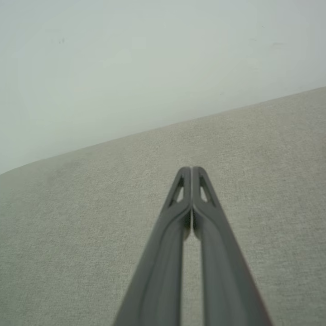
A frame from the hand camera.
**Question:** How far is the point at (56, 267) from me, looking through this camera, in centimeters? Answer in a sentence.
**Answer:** In camera coordinates, the point at (56, 267) has a depth of 29.7 cm.

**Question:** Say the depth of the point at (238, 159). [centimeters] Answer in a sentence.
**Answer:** The point at (238, 159) lies at roughly 31.9 cm from the camera.

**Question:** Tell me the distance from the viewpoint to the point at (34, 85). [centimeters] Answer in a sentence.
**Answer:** Measured from the camera, the point at (34, 85) is 74.8 cm away.

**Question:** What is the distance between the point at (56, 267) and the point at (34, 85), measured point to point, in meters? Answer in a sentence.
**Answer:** The actual distance between the point at (56, 267) and the point at (34, 85) is close to 0.652 m.

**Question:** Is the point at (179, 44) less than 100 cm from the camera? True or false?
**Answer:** true

